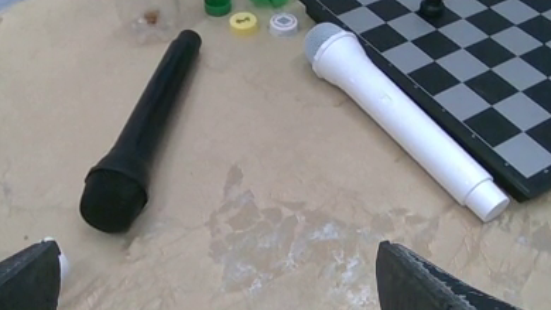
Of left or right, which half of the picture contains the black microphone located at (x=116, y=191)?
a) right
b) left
b
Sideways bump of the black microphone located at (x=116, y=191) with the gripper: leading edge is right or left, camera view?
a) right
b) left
b
